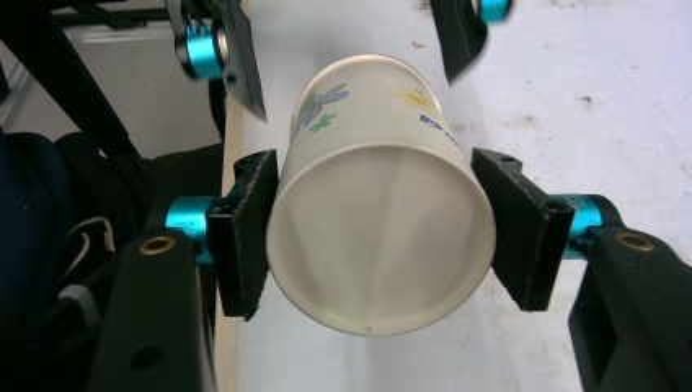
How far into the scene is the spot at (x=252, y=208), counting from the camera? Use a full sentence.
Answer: From where the picture was taken, the spot at (x=252, y=208) is about 3.2 inches away.
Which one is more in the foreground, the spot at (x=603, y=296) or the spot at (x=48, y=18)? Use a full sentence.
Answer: Between the spot at (x=603, y=296) and the spot at (x=48, y=18), the lens is nearest to the spot at (x=603, y=296).
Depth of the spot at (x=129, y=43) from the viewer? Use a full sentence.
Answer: Relative to the camera, the spot at (x=129, y=43) sits at a depth of 48.1 inches.
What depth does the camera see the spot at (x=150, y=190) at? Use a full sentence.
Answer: The z-distance from the camera to the spot at (x=150, y=190) is 13.9 inches.
